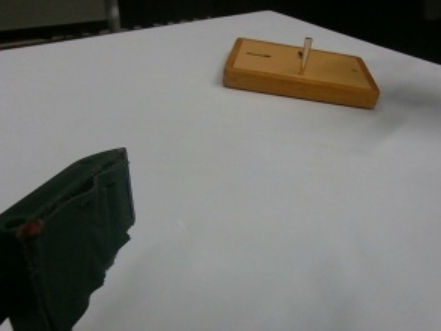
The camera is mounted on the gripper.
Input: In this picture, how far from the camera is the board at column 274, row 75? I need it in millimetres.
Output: approx. 342 millimetres
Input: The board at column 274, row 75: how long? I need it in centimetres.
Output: approx. 16.3 centimetres
